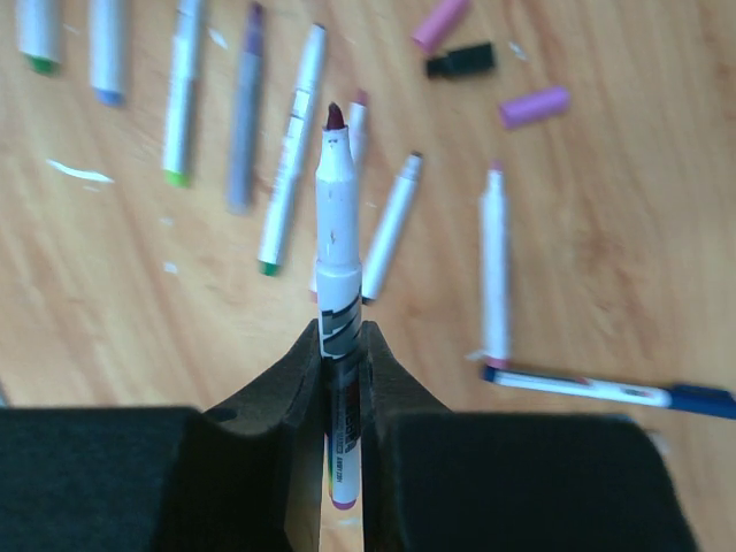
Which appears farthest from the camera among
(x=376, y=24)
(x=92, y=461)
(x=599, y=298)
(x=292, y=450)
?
(x=599, y=298)

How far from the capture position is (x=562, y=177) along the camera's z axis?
0.232 metres

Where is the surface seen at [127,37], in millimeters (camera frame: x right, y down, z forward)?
(-124, -123, 231)

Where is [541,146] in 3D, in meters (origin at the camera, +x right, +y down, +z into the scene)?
(0.091, -0.065, 0.230)

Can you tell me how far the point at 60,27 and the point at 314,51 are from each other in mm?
136

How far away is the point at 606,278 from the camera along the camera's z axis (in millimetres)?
241

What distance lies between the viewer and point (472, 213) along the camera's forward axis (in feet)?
0.783

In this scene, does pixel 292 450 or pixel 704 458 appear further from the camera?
pixel 704 458

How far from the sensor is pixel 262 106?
23.4 cm

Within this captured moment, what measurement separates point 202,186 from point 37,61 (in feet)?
0.338

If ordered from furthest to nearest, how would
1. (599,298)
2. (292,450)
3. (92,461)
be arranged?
(599,298), (292,450), (92,461)

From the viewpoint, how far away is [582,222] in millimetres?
236

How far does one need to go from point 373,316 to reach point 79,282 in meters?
0.173

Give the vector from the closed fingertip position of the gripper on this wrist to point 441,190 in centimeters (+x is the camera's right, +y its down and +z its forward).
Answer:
(4.7, -6.3, 8.8)

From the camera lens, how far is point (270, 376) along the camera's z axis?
9.6 cm

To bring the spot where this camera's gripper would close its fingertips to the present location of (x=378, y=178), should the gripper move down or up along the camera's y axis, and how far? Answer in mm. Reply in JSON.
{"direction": "up", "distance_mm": 70}

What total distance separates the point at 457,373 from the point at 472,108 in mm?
145

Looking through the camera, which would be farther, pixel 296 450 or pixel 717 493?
pixel 717 493

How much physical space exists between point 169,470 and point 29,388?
317 mm

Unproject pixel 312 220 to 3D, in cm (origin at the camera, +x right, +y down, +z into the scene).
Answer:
(-2.9, -2.9, 24.4)

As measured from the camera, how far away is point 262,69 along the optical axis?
23.0cm

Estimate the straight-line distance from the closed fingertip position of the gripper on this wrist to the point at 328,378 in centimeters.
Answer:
3.3

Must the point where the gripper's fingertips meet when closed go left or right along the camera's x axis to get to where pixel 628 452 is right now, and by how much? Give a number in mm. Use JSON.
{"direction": "right", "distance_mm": 26}

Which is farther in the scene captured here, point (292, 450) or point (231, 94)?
point (231, 94)

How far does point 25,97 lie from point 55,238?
77 millimetres

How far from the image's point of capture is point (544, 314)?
248mm

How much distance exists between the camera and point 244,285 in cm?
25.5
